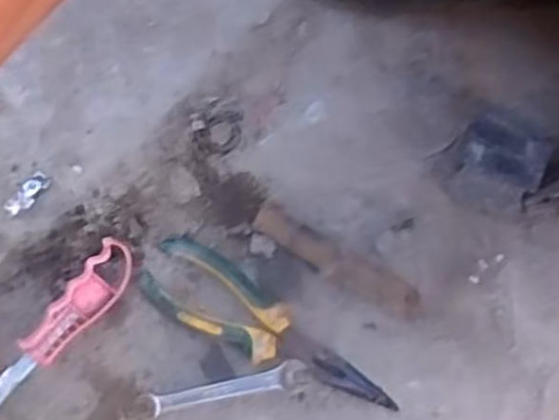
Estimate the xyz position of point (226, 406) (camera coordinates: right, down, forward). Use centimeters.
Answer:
(-3.7, 13.5, 53.3)

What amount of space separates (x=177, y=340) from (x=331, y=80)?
0.231m

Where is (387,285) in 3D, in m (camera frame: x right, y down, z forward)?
(0.076, 0.052, 0.538)

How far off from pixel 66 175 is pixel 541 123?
36.5 centimetres

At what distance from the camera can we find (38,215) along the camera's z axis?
1.828 feet

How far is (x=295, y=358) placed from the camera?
528 mm

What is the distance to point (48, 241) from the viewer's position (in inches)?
21.95

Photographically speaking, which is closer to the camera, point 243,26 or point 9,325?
point 9,325

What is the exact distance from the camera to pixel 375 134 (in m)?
0.585

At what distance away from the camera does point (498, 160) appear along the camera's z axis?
1.823ft

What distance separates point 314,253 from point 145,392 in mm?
152

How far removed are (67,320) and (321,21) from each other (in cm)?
30.2

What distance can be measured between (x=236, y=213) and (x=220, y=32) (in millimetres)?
148

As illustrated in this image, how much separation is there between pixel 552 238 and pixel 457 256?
0.241 feet

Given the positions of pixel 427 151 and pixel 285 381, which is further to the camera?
pixel 427 151

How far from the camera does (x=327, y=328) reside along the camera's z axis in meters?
0.546

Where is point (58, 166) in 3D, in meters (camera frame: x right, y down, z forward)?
(-0.166, -0.032, 0.562)

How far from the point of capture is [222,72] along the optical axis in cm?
59.1

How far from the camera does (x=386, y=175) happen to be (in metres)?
0.575

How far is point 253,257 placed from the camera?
21.89 inches

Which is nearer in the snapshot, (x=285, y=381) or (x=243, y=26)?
(x=285, y=381)
